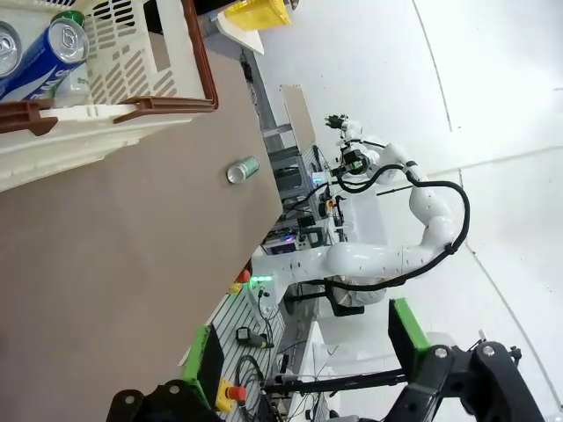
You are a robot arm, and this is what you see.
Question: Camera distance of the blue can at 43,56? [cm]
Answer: The depth is 19cm.

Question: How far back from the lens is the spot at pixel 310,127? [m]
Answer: 3.34m or so.

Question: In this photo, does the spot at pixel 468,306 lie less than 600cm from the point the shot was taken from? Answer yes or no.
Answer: yes

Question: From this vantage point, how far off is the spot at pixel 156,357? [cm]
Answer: 43cm from the camera.

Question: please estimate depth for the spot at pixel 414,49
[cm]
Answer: I'd estimate 369cm.

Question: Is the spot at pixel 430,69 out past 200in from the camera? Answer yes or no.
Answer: no

